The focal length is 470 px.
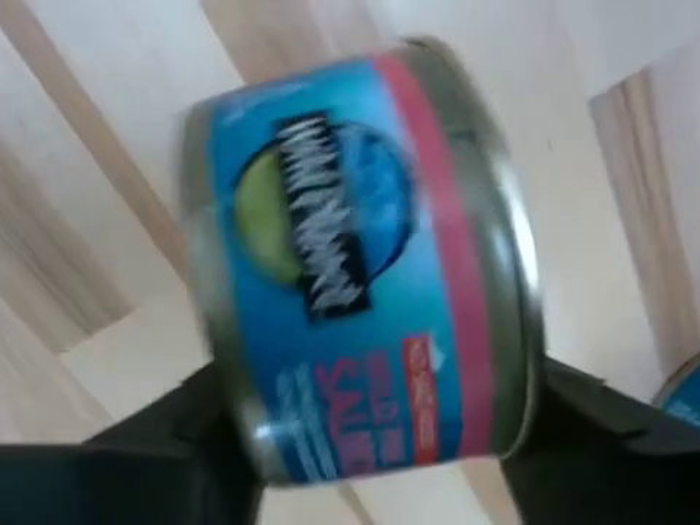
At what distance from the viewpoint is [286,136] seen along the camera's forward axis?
0.212 ft

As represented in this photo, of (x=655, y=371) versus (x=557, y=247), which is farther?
(x=655, y=371)

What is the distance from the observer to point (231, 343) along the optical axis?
0.206 ft

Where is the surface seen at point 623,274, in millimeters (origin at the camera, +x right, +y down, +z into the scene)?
(92, 4, 163)

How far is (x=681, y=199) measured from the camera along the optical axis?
16.0cm

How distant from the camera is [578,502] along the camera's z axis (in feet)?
0.224

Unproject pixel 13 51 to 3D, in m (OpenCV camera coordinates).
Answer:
(-0.075, -0.047, 0.102)

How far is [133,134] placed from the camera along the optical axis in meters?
0.113

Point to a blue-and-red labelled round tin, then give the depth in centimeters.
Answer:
[362,263], 6.1 centimeters

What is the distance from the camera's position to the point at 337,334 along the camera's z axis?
0.062 metres

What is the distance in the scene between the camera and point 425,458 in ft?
0.233

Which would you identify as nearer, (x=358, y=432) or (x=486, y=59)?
(x=358, y=432)

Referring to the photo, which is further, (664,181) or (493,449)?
(664,181)

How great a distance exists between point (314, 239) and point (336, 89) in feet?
0.076

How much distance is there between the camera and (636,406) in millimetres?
69

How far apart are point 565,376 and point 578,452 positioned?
0.047 ft

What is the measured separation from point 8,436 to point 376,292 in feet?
0.420

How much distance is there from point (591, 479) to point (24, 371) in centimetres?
13.4
